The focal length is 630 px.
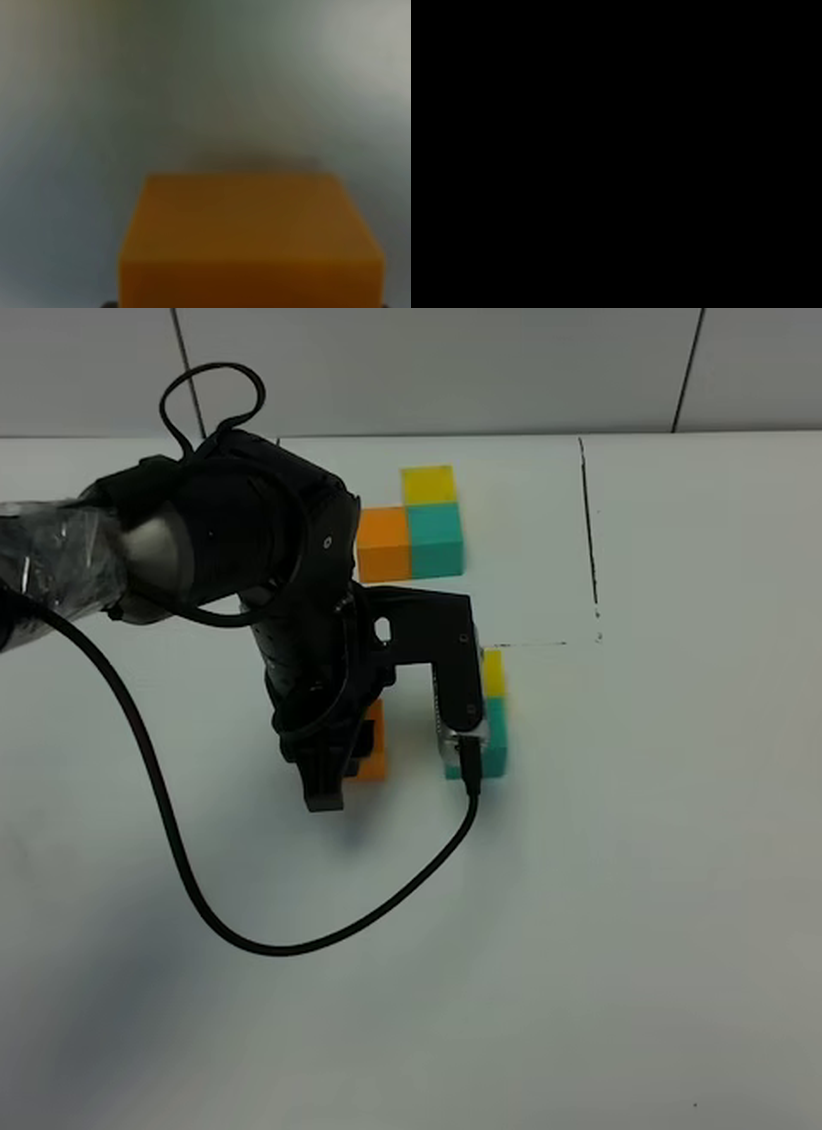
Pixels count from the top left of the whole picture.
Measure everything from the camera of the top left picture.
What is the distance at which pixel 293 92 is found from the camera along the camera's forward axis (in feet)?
0.468

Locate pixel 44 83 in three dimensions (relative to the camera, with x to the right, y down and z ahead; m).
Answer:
(-0.037, -0.016, 0.149)

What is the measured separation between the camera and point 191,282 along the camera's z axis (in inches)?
3.77

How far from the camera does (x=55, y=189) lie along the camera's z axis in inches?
6.14

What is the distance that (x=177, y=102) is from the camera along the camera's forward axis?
0.146m

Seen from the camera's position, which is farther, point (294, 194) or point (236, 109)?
point (236, 109)

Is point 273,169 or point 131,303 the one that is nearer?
point 131,303

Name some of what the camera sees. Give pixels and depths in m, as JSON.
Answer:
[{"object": "orange block", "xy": [251, 274], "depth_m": 0.096}]

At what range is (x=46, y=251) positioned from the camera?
0.160m

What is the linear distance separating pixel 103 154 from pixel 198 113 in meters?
0.025

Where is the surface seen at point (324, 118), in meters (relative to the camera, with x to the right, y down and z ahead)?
(0.027, -0.008, 0.144)

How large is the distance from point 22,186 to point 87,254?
0.075 ft

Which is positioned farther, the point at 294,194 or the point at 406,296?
the point at 406,296

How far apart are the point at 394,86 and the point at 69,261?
0.293 feet

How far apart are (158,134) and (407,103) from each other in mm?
57

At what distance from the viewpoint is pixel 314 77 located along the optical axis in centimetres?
14.1

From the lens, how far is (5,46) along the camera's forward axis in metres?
0.147

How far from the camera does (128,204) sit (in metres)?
0.154
